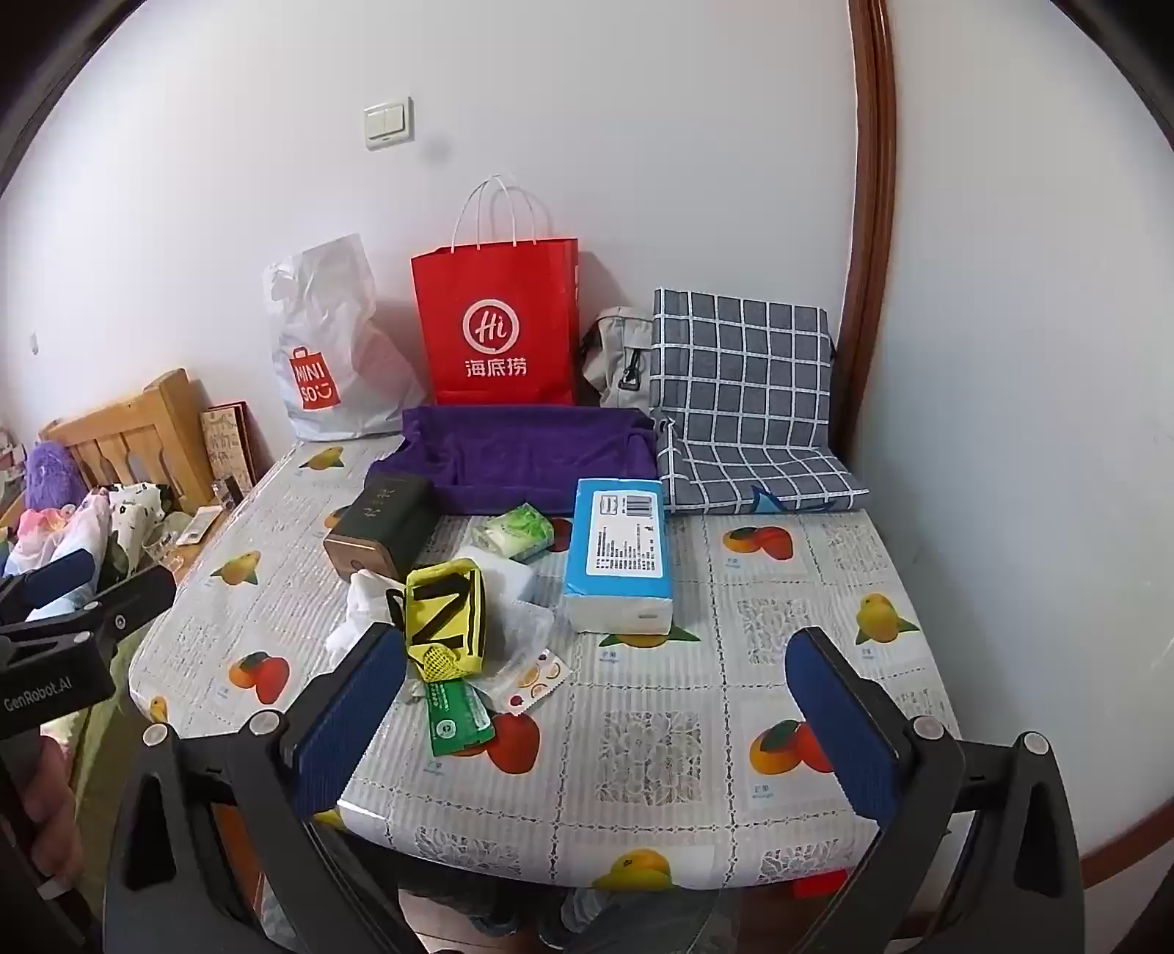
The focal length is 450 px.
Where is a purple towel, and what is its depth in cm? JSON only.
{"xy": [491, 459], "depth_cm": 61.0}
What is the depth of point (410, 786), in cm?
27.0
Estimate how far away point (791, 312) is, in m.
0.575
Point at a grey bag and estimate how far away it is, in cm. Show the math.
Position in the image: (617, 346)
Endpoints: (615, 407), (619, 307)
Span in pixels = √((619 - 615)² + (407 - 307)²) = 100 px
Real span ≈ 15.1 cm
Depth = focal length · real span / span in pixels = 450 · 15.1 / 100 = 68.0 cm
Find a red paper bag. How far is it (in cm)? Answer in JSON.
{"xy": [499, 306], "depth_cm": 59.5}
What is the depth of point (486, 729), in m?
0.311
